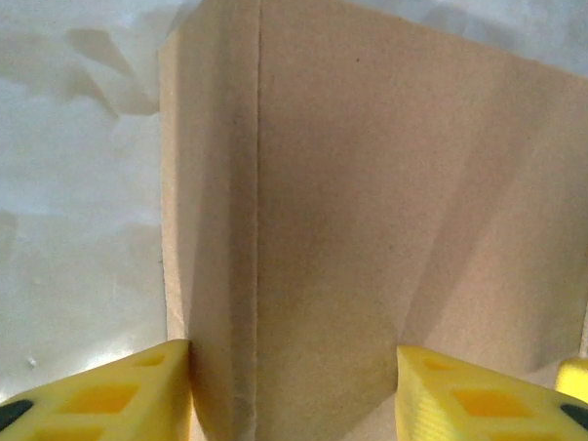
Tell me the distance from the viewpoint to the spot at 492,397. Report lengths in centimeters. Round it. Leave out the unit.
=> 7
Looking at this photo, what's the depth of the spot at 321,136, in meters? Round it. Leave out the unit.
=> 0.07
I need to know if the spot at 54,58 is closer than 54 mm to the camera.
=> No.
